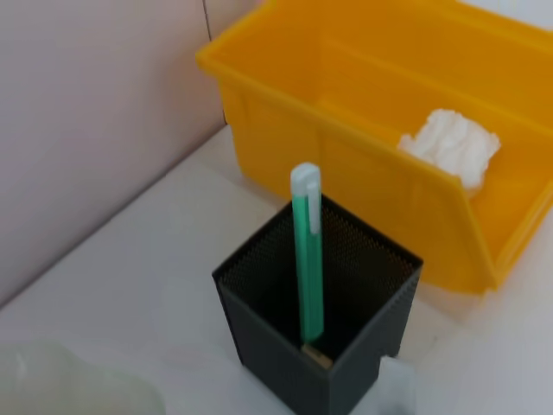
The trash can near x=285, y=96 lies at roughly 29.9 cm from the camera.
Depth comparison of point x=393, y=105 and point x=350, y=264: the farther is point x=393, y=105.
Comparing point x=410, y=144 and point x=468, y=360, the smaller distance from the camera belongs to point x=468, y=360.
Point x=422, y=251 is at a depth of 31.4 cm.
